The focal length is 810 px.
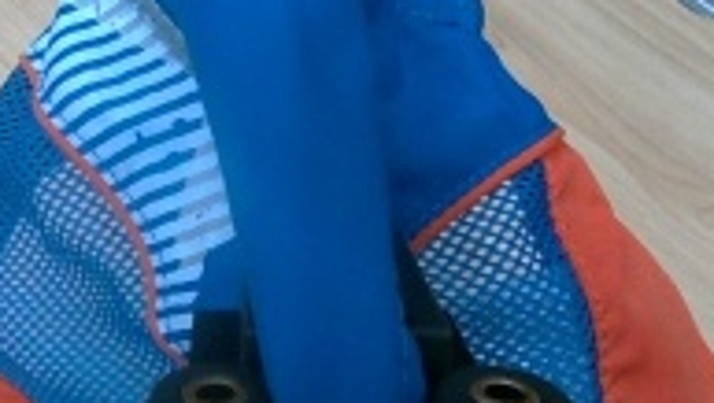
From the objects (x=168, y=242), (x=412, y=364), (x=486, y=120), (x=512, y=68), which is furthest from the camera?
(x=512, y=68)

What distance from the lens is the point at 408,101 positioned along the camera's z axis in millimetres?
130

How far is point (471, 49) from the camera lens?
0.141m

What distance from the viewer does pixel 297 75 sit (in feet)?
0.291

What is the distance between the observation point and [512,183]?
0.411ft

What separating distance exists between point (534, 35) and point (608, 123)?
0.164 feet

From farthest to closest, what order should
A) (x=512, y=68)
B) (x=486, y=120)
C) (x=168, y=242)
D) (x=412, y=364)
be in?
(x=512, y=68) → (x=486, y=120) → (x=168, y=242) → (x=412, y=364)

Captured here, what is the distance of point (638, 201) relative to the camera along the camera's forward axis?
0.324m

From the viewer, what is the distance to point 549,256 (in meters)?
0.120

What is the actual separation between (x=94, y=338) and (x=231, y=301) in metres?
0.032

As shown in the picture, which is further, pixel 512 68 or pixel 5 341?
pixel 512 68

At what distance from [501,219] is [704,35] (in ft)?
0.948

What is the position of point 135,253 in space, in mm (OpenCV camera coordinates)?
(-32, 7, 112)

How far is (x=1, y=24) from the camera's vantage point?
31.9 cm

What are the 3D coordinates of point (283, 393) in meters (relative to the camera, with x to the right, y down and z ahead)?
(-0.007, 0.019, 0.077)

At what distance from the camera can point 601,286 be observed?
120 mm

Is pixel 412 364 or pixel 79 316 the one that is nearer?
pixel 412 364

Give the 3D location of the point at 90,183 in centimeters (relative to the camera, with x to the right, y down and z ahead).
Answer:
(-4.0, -0.3, 11.6)

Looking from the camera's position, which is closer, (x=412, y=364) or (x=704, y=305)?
(x=412, y=364)

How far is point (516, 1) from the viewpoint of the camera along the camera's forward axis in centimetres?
36.5

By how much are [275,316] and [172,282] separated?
0.110 ft

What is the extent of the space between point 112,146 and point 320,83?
0.041 m
